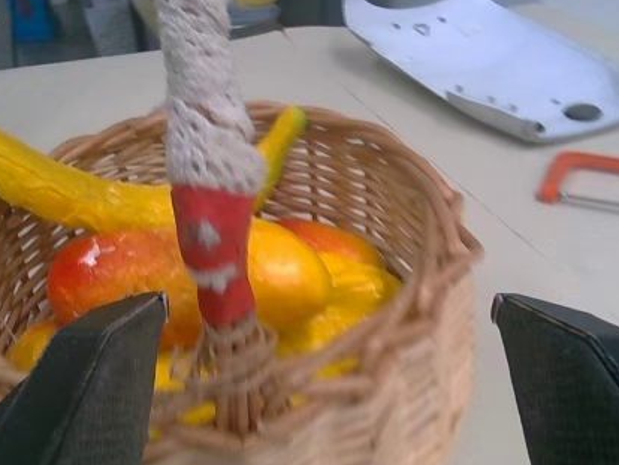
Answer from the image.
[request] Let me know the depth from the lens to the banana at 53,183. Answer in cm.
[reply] 22.7
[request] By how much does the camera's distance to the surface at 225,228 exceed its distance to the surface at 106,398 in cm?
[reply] 4.5
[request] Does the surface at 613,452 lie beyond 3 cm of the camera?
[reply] Yep
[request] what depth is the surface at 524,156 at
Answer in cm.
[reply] 46.5
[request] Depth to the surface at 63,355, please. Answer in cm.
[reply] 7.1
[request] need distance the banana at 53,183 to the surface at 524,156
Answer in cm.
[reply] 35.8
